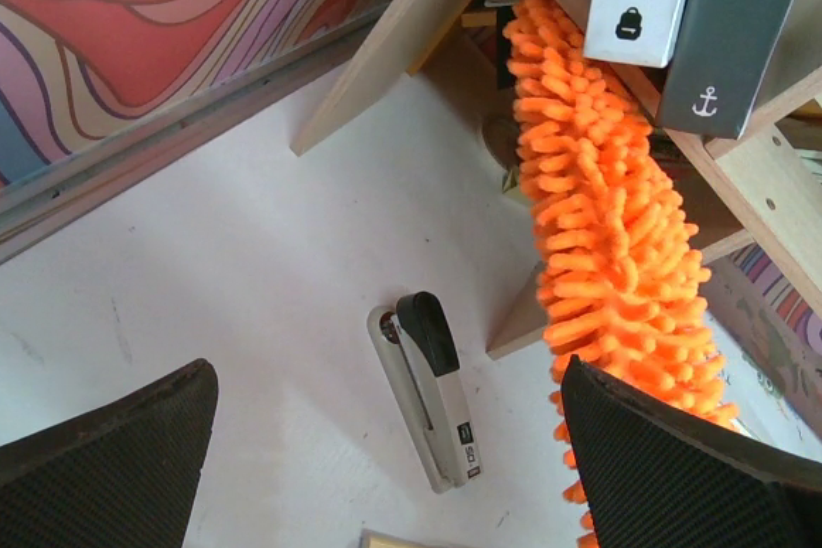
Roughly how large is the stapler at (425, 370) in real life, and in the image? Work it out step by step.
True size ≈ 14.1 cm
Opposite edges: (397, 300), (469, 479)
Size in pixels = sqrt((469 - 397)^2 + (479 - 300)^2) = 193 px
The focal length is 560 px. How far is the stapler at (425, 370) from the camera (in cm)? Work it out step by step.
Distance = focal length * true size / size in pixels = 560 * 14.1 / 193 = 40.9 cm
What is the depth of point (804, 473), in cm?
7.4
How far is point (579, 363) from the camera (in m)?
0.139
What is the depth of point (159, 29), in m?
0.383
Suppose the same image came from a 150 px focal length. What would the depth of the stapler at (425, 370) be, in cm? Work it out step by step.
Distance = focal length * true size / size in pixels = 150 * 14.1 / 193 = 11.0 cm
